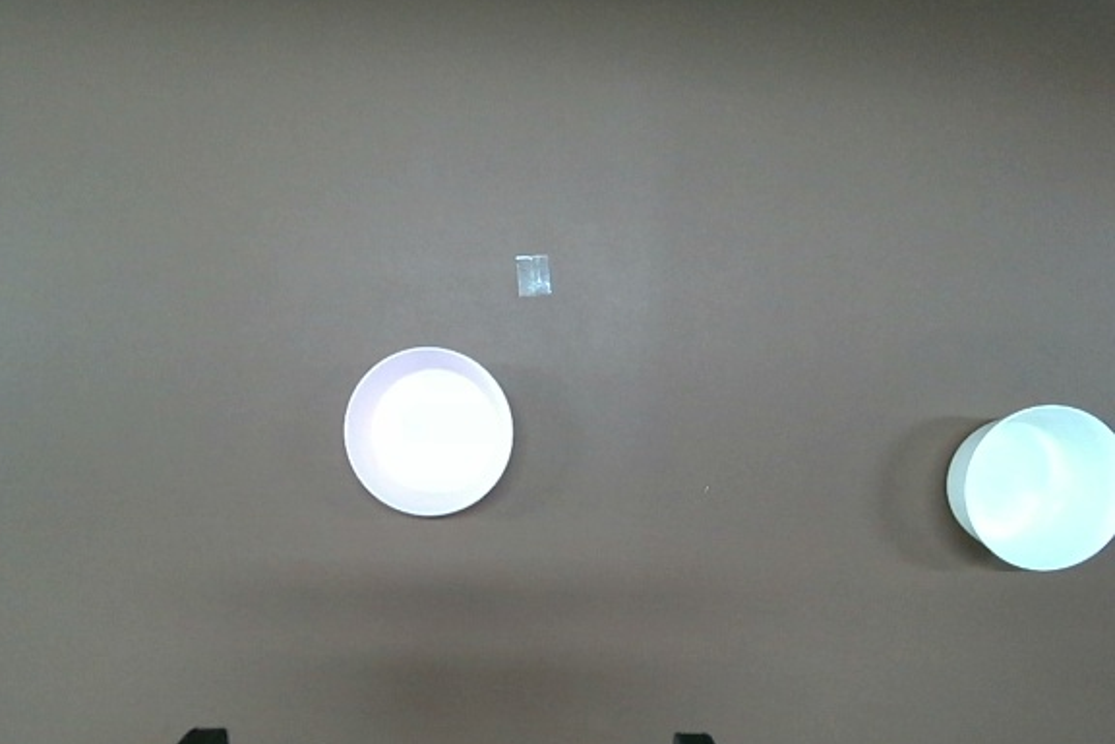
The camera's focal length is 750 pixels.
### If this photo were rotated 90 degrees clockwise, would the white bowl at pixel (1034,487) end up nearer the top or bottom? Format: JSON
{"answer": "bottom"}

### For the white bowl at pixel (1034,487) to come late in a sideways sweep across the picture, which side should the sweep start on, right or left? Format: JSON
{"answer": "left"}

